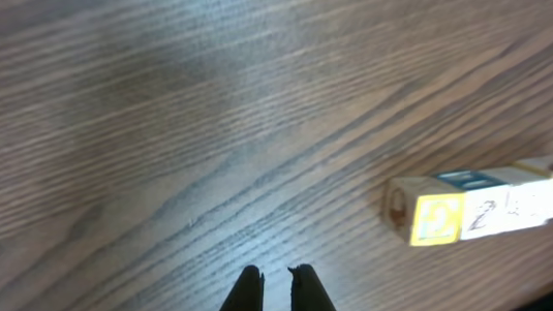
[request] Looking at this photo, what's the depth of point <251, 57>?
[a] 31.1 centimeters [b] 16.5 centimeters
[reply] b
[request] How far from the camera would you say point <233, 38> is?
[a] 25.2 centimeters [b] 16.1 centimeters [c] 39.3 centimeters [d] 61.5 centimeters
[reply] b
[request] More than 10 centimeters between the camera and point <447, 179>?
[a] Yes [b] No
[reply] a
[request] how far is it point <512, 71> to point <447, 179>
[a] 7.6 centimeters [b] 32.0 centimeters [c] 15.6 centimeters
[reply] a
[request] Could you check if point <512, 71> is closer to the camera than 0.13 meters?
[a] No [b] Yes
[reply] a
